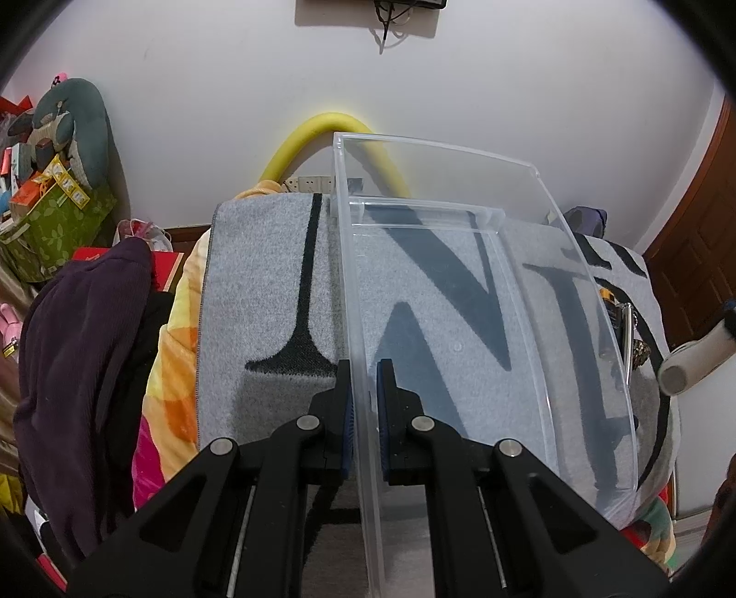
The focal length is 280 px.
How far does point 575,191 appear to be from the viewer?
1054 millimetres

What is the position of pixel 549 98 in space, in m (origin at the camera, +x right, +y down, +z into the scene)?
(0.682, -0.746, 0.696)

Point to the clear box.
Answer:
[442,295]

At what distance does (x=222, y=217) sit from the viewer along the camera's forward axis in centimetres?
20.1

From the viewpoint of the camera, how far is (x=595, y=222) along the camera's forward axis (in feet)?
3.098

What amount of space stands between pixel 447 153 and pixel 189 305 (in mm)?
302

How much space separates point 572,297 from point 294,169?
1005mm

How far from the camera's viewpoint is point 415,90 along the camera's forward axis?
0.734 m

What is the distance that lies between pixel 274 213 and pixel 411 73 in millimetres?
821

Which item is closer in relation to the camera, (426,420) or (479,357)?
(426,420)

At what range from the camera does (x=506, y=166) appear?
0.184 meters

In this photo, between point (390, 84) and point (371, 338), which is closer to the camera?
point (371, 338)

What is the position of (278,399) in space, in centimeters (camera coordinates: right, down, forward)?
(-5.3, 6.0, 15.2)

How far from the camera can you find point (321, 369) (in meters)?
0.165

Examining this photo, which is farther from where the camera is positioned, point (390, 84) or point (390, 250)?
point (390, 84)

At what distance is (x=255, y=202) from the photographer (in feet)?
0.692

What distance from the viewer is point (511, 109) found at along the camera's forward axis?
0.762 m

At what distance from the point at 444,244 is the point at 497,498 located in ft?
0.653
